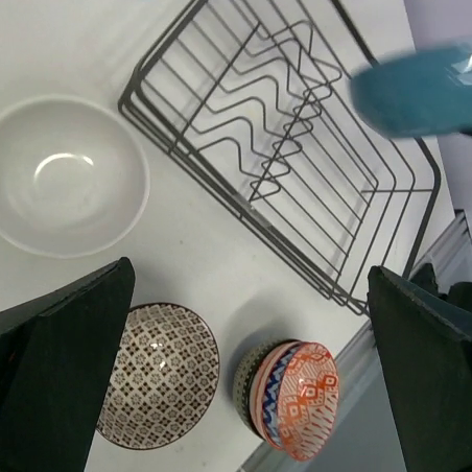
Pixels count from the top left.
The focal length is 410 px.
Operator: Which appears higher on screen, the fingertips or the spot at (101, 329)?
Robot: In the image, the fingertips appear higher than the spot at (101, 329).
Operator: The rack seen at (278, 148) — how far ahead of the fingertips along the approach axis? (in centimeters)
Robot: The rack seen at (278, 148): 33.0cm.
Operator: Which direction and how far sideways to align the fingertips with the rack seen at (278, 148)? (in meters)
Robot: That's 0.018m right.
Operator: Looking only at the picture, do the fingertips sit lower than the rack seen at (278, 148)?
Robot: Yes.
